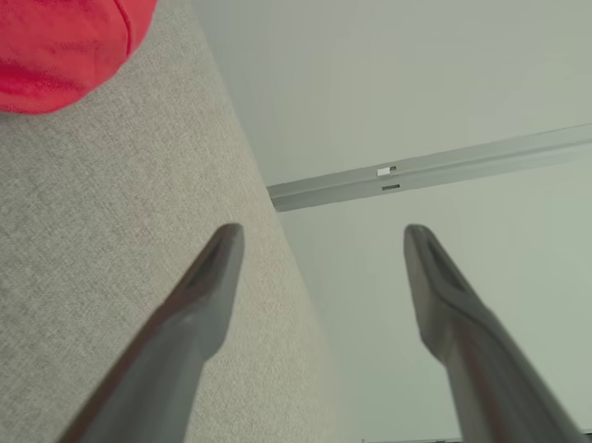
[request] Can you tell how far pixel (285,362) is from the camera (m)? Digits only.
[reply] 0.371
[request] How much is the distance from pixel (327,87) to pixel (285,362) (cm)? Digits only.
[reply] 46.5
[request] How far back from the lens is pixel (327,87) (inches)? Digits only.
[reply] 26.2
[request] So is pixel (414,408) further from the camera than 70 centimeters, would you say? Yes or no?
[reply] Yes.
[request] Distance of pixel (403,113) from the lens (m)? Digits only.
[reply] 0.661
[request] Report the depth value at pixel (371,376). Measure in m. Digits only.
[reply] 1.025
